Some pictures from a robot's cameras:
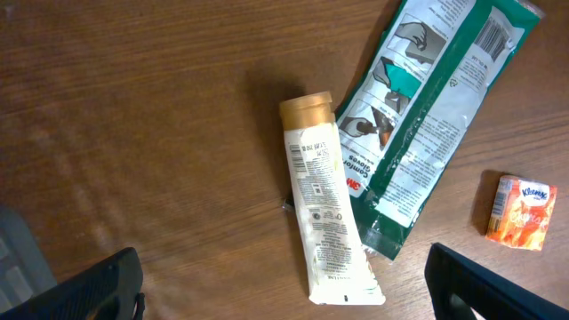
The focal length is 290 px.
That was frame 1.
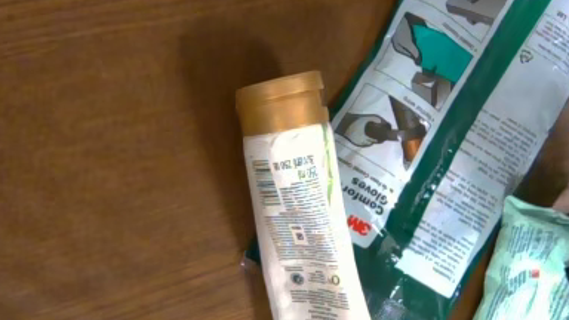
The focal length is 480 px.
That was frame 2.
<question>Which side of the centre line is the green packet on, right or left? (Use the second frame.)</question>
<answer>Right.</answer>
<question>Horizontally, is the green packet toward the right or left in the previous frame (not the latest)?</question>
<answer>Right.</answer>
